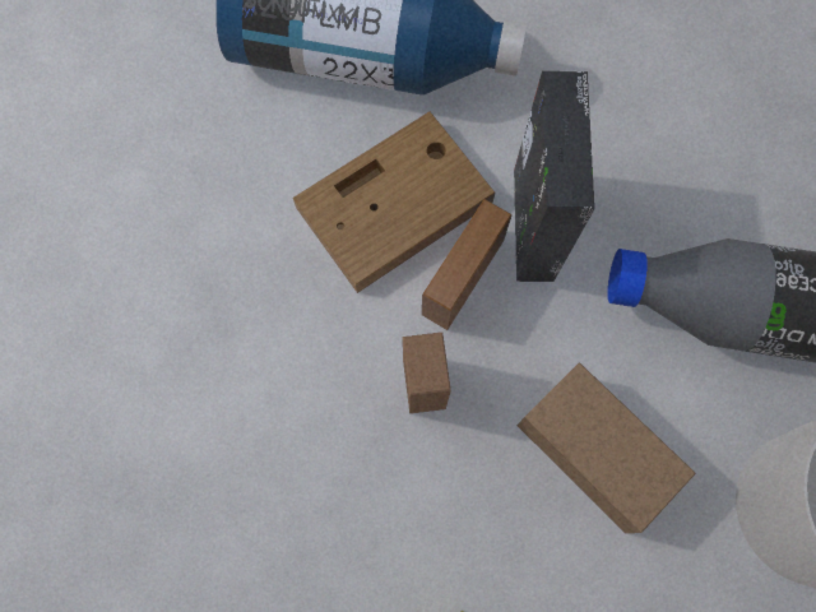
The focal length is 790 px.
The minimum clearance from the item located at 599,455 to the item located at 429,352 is 3.9cm.
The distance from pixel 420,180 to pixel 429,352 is 12.0cm.
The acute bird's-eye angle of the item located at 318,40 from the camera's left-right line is 11 degrees.
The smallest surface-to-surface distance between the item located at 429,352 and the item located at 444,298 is 1.6cm.
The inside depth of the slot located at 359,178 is 1.2cm.
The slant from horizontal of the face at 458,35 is 43 degrees.
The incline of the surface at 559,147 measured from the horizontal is 0 degrees.
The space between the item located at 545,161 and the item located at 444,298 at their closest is 0.7cm.
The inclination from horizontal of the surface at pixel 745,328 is 54 degrees.
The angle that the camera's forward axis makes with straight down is 16 degrees.
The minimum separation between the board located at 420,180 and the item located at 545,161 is 1.3cm.
